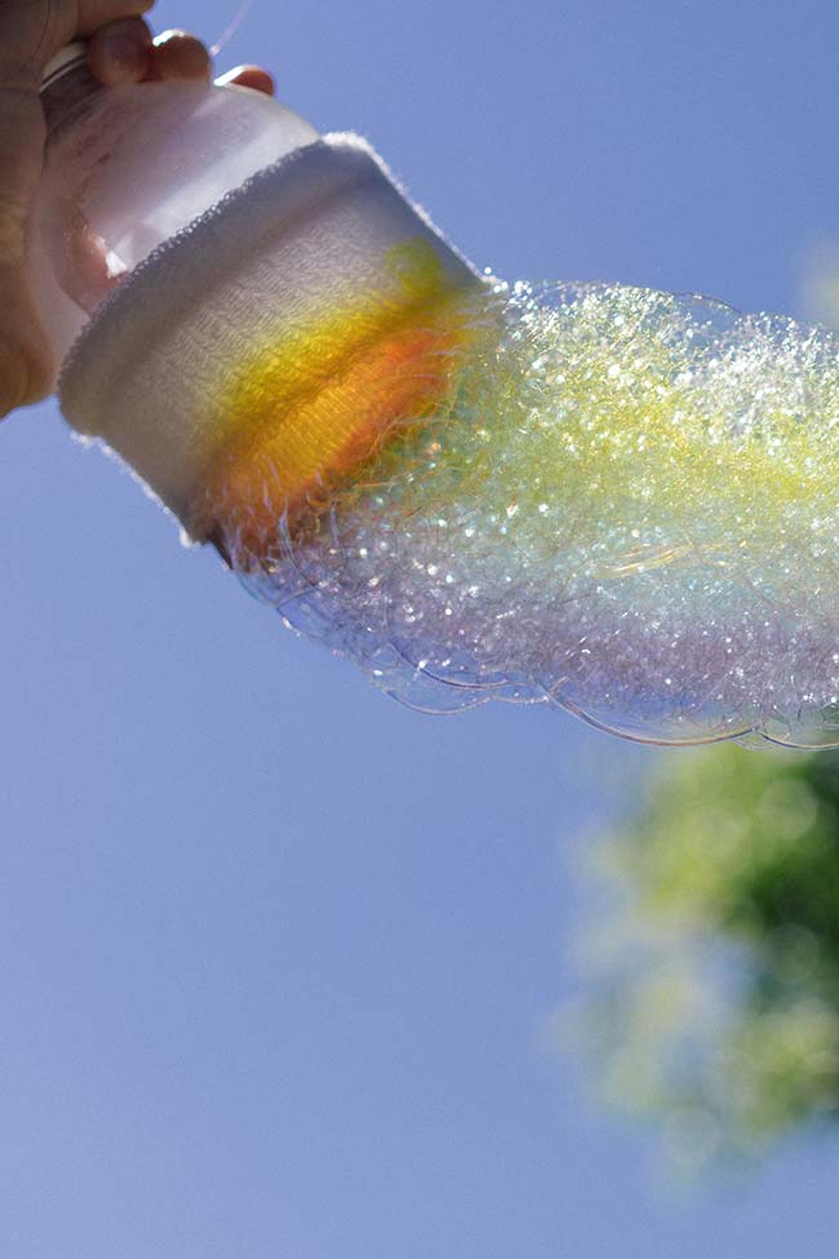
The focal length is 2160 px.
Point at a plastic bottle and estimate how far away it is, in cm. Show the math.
Position in the image: (229, 280)
Opposite edges: (43, 98), (384, 424)
Span in pixels = √((384 − 43)² + (424 − 98)²) = 472 px
Physical span ≈ 10.8 cm
Depth = focal length × physical span / span in pixels = 2160 × 10.8 / 472 = 49.4 cm
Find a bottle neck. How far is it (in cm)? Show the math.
Position in the image: (67, 89)
Opposite edges: (48, 138), (85, 48)
Span in pixels = √((85 − 48)² + (138 − 48)²) = 97 px
Physical span ≈ 2.4 cm
Depth = focal length × physical span / span in pixels = 2160 × 2.4 / 97 = 53.4 cm
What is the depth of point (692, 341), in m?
0.499
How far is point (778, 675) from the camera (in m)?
0.490
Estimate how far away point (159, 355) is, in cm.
49.3
